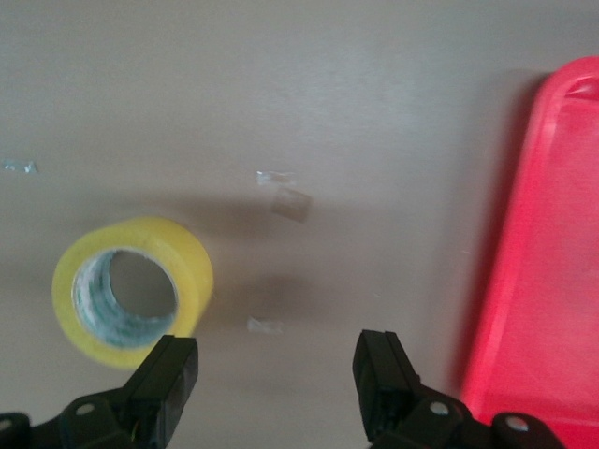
remaining end effector advance to the red tray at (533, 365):
15.2 cm
end effector lateral offset to the red tray:
right 22.4 cm
the tape at (117, 337) lateral displacement from the jaws:
left 12.8 cm
